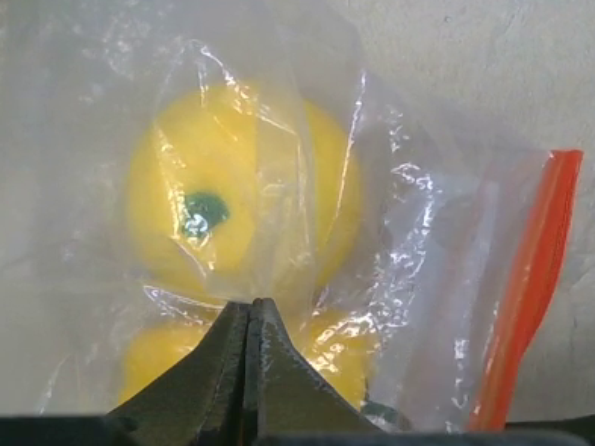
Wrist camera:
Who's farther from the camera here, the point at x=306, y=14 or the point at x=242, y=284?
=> The point at x=306, y=14 is further away.
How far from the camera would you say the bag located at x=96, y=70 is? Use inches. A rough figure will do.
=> It's roughly 9 inches from the lens.
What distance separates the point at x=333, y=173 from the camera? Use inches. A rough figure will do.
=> The point at x=333, y=173 sits about 8 inches away.
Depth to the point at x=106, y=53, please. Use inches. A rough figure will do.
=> It's roughly 9 inches from the lens.
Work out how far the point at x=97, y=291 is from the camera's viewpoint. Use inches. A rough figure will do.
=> Somewhere near 9 inches.
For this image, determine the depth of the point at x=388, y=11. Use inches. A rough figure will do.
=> Roughly 10 inches.
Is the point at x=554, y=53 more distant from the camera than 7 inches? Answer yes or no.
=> yes
